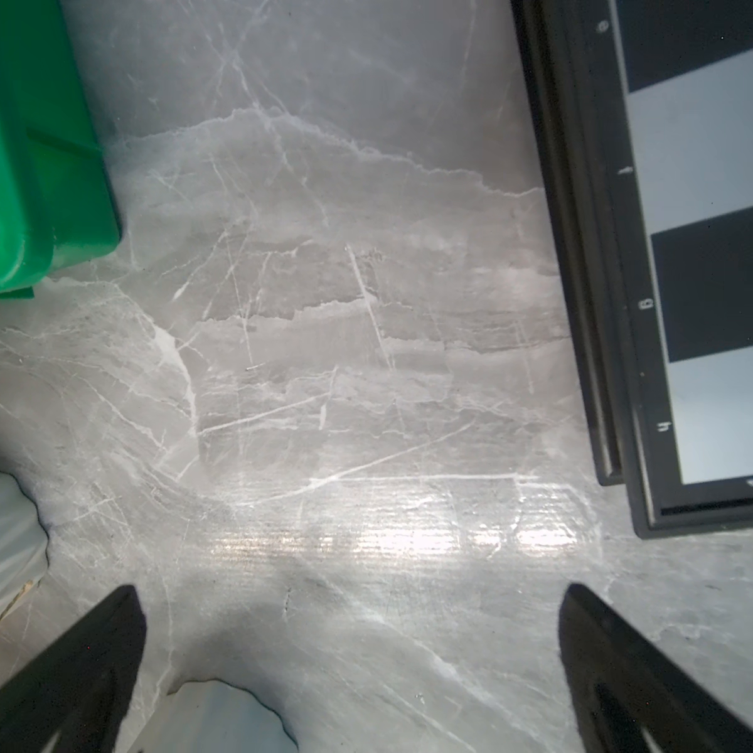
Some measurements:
1. Is the black-framed chessboard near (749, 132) less than 3 in away from the gripper tips or not?
no
